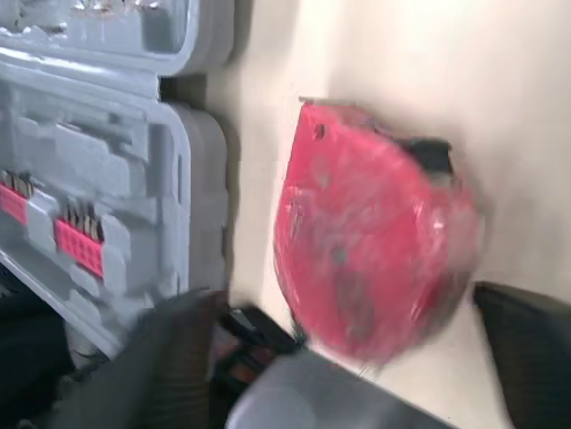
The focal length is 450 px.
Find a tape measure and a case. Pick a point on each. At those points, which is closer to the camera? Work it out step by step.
Tape measure: at (370, 253), depth ≈ 10.4 cm
Case: at (94, 151), depth ≈ 19.0 cm
Compare the depths: 10.4 < 19.0
Answer: tape measure
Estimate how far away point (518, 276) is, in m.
0.11
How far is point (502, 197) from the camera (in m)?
0.11
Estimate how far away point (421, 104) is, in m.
0.12
